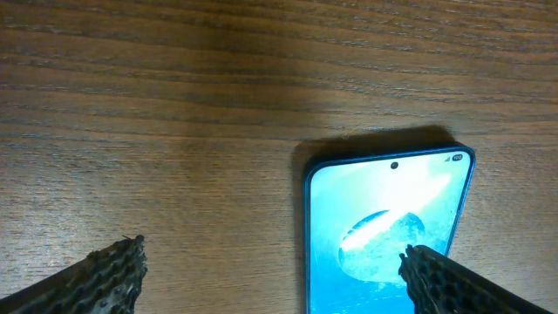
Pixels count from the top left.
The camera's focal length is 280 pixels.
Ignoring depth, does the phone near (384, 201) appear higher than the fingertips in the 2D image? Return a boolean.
True
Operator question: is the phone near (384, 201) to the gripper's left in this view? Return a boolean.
False
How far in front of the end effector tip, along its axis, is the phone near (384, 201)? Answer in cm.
3.3
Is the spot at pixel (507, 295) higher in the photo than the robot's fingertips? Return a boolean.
False
